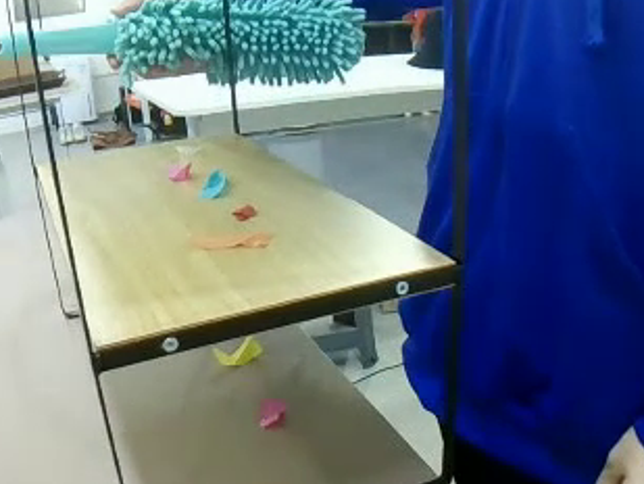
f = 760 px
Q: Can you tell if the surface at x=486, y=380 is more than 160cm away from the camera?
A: No
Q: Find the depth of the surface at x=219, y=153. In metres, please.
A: 0.672m
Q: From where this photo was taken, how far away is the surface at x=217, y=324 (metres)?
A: 0.366m
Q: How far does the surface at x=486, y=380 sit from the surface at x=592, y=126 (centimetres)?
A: 27.7cm
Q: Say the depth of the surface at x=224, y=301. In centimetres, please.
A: 38.2cm
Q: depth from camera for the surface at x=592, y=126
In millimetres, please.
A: 531mm
